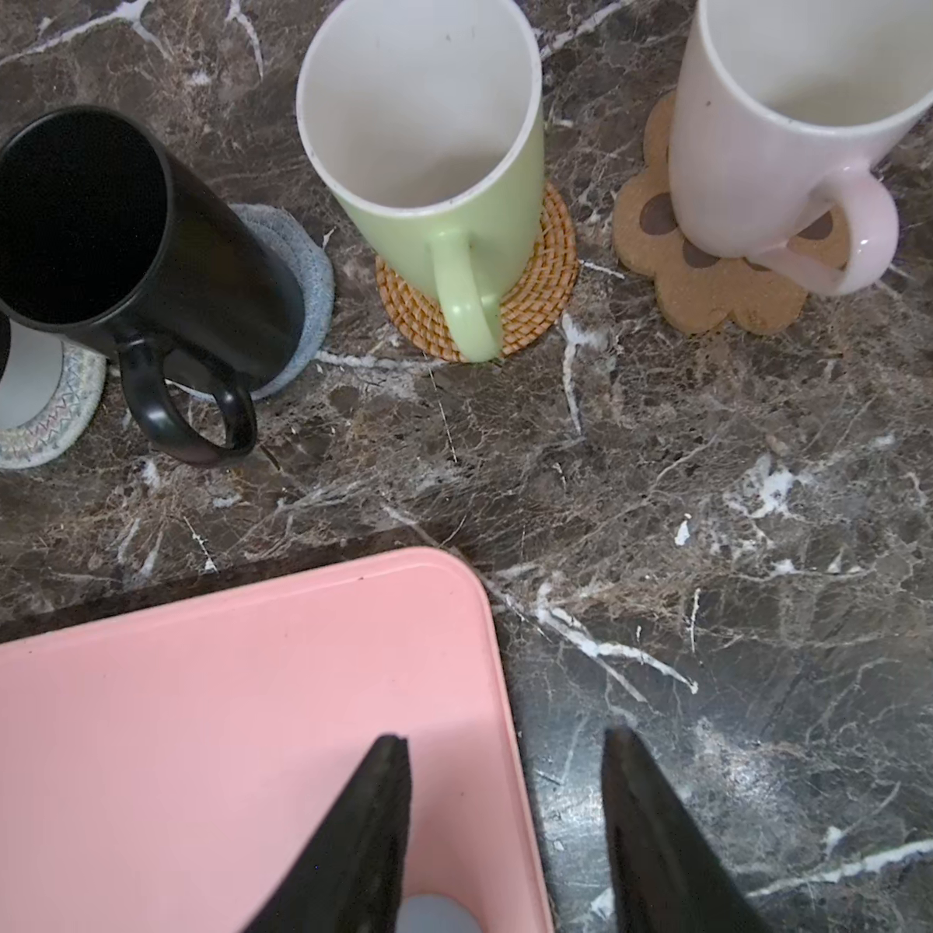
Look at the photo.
Q: Give the up/down error between the gripper's forward axis and the paw coaster located at (705, 284), measured in the wrist camera view.
A: In the wrist camera image, the vertical offset of the paw coaster located at (705, 284) from the gripper's pointing line is 0.046 m up.
Q: How much should the claw move across and up or down to aim at the rattan coaster located at (549, 265)?
A: The alignment correction needed for the rattan coaster located at (549, 265) in the end effector's frame is 0.020 m to the right and 0.053 m up.
Q: Which way should I jog the tool to line it up with the paw coaster located at (705, 284), left or right?
A: With the gripper as reference, the paw coaster located at (705, 284) sits to the right.
Q: left shift needed to align gripper with the blue-grey coaster located at (309, 265)?
A: yes
Q: How far past the fingertips, in the pointing direction, is the rattan coaster located at (549, 265)?
A: The forward offset of the rattan coaster located at (549, 265) from the gripper's fingertips along the tool axis is 0.221 m.
Q: Forward distance along the approach axis, fingertips to the paw coaster located at (705, 284)?
A: In the gripper's forward direction, the gap from the tips to the paw coaster located at (705, 284) measures 0.207 m.
Q: In the eye-in-hand camera, how far vertically is the blue-grey coaster located at (309, 265) from the gripper's approach line?
A: Viewed through the wrist-mounted camera, the blue-grey coaster located at (309, 265) is displaced vertically from the gripper's boresight by 0.051 m up.
